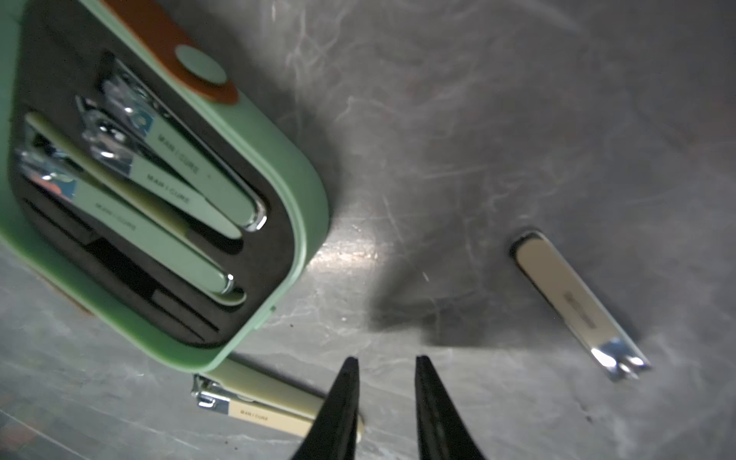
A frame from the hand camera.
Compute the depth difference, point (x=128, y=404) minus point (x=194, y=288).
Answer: around 73 mm
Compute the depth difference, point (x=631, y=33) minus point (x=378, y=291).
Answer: around -41 mm
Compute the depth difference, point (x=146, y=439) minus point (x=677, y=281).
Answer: around 109 mm
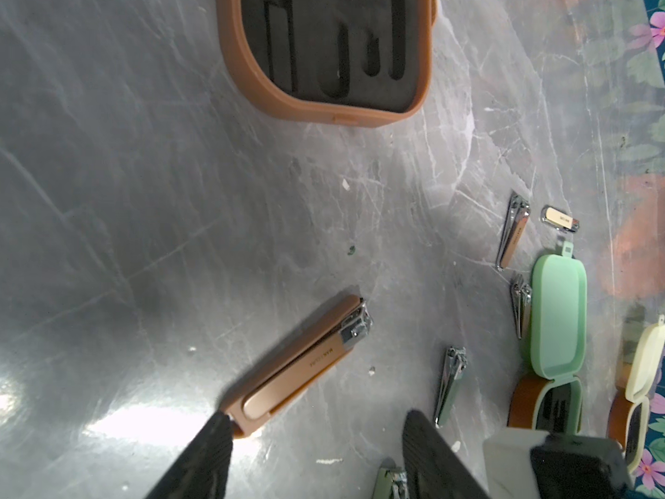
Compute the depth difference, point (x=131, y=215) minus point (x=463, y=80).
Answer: around -101 mm
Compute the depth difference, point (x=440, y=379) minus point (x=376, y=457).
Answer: around 31 mm
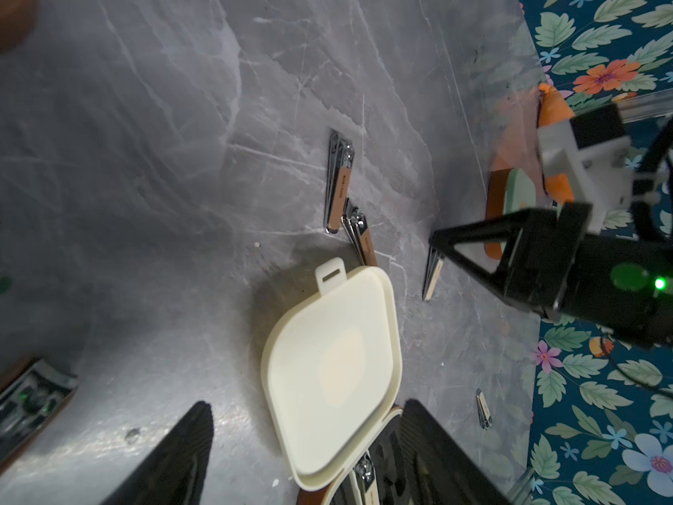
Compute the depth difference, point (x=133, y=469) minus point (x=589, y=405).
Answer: around -518 mm
